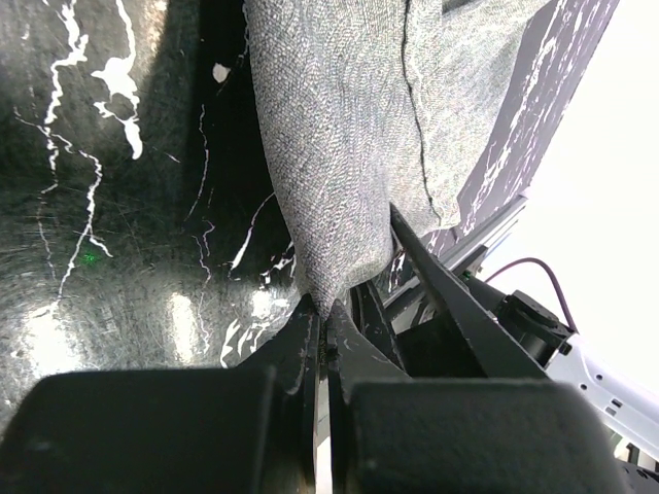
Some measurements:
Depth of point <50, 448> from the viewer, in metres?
0.030
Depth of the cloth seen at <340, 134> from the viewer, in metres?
0.128
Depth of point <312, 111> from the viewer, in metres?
0.117
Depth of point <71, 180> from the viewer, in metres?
0.102
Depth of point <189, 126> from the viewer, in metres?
0.121
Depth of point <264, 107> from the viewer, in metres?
0.114
